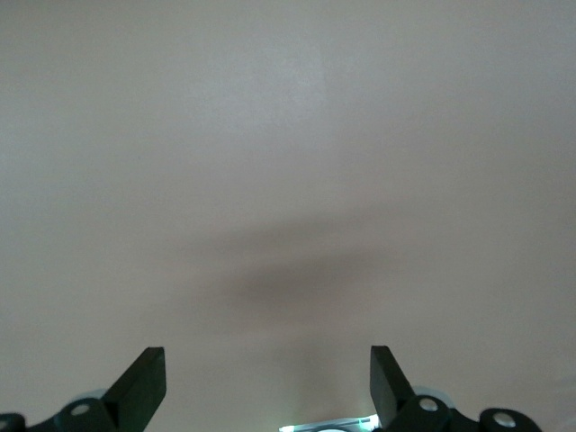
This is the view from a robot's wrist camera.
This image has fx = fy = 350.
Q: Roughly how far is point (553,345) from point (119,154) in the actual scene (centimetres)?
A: 83.8 centimetres
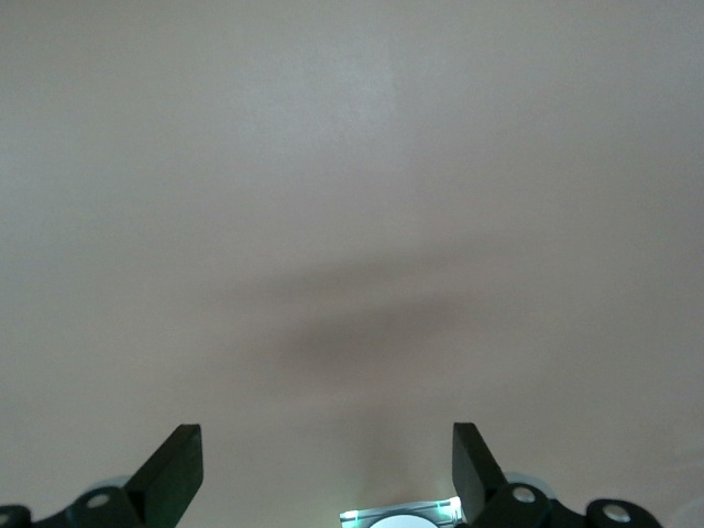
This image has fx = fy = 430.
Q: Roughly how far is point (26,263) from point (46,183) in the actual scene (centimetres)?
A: 11.7 centimetres
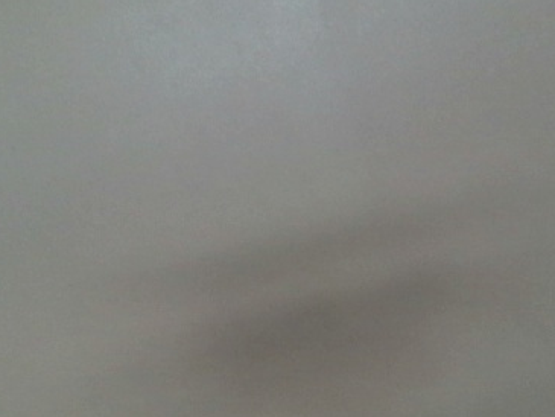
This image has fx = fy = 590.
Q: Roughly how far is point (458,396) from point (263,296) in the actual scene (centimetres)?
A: 22.8 centimetres
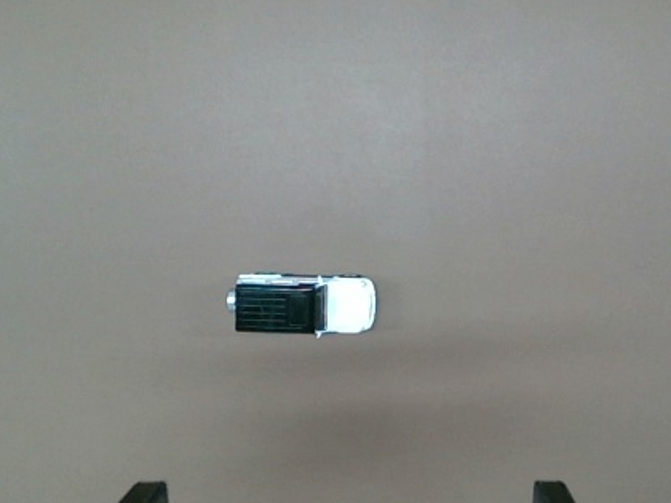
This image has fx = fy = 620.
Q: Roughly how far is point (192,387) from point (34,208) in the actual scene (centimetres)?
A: 22.3 centimetres
